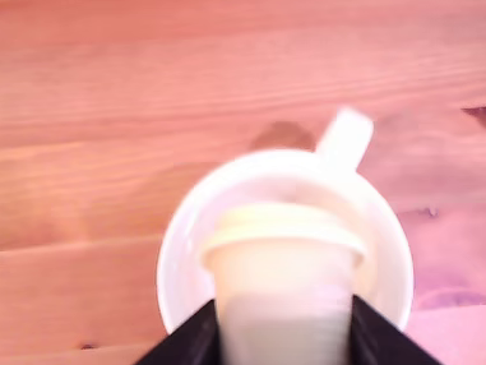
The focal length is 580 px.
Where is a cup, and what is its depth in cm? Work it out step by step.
Pixel: (282, 262)
Edges: (218, 320), (348, 320)
Span in the image = 348 - 218 = 130 px
Physical span ≈ 2.5 cm
Distance = focal length × physical span / span in the image = 580 × 2.5 / 130 = 11.2 cm
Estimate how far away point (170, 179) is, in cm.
27.2
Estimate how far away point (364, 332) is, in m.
0.11
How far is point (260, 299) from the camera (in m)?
0.11
